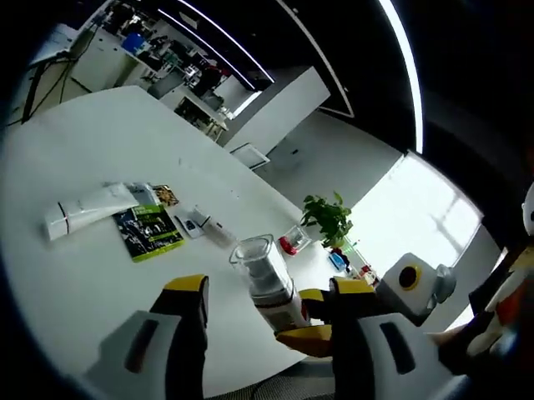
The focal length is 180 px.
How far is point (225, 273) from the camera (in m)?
0.324
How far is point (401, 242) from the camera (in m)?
1.864
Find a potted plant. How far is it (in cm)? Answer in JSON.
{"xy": [329, 217], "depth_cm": 100.5}
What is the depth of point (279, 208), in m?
1.116
